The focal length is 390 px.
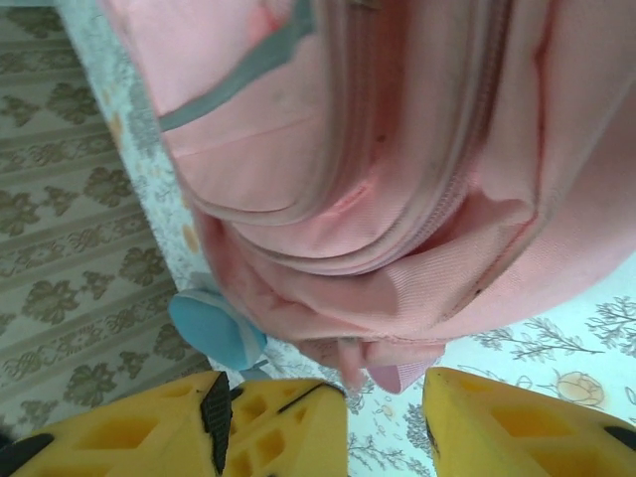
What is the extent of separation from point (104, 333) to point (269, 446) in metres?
0.577

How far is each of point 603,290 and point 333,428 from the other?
11.6 centimetres

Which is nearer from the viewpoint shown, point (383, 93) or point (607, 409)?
point (383, 93)

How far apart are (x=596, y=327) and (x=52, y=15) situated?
81.1 centimetres

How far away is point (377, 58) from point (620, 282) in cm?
12.0

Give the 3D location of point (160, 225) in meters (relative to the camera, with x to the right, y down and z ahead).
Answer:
(-0.226, -0.019, 0.546)

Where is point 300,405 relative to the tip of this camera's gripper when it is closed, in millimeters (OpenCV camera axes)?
(-9, 25, 48)

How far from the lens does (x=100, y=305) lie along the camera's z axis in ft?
1.996

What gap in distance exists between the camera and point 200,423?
0.073 metres

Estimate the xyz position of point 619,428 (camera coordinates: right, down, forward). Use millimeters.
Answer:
(48, 31, 61)

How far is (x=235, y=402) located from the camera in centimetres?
15.2

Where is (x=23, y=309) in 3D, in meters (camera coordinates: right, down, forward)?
(-0.428, 0.102, 0.551)

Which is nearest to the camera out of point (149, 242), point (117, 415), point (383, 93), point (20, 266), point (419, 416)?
point (117, 415)

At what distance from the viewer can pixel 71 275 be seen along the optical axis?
0.590m

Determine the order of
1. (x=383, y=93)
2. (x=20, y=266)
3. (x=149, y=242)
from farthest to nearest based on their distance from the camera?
(x=149, y=242) > (x=20, y=266) > (x=383, y=93)

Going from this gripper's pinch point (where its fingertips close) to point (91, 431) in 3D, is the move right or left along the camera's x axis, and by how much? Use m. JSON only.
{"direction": "left", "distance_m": 0.040}

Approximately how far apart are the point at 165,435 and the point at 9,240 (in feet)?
2.117

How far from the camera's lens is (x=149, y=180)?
51.2 cm

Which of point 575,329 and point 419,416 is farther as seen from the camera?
point 419,416

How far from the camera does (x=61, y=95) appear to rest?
0.609 metres

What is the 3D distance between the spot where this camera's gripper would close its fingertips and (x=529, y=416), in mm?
44

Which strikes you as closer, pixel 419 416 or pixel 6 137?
pixel 419 416

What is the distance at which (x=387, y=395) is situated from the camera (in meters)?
0.280

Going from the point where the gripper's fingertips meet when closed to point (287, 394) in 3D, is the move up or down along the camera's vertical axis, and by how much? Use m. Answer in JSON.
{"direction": "down", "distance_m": 0.024}

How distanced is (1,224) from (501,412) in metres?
0.684

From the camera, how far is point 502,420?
7.1 centimetres

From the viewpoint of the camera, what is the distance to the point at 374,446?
32.2 cm
